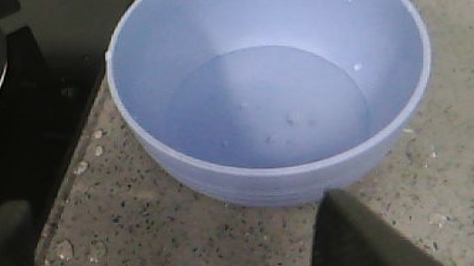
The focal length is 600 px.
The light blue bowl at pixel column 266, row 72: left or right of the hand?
right
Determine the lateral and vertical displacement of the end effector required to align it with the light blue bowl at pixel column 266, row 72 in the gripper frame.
5.4 cm right, then 4.9 cm down
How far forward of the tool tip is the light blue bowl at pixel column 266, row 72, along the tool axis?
22.6 cm
